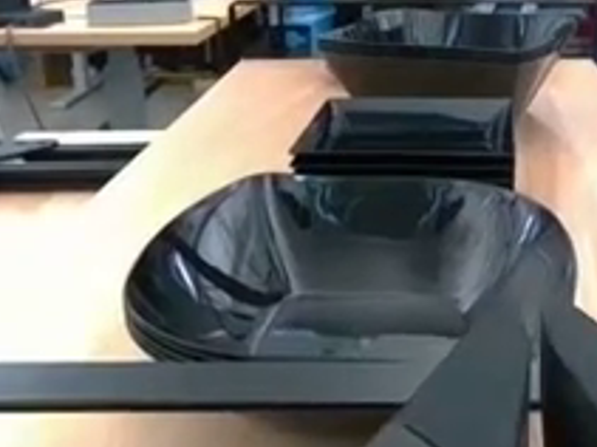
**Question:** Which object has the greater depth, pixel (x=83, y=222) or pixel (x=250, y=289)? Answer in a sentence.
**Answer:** Between pixel (x=83, y=222) and pixel (x=250, y=289), the object deeper in the scene is pixel (x=83, y=222).

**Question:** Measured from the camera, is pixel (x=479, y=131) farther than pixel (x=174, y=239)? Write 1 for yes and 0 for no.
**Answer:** 1

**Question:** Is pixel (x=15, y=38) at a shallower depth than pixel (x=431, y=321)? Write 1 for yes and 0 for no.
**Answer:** 0

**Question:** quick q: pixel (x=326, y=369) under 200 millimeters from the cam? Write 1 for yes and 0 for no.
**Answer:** 1

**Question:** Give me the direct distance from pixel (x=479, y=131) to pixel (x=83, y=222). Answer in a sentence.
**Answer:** The actual distance between pixel (x=479, y=131) and pixel (x=83, y=222) is close to 119 millimeters.

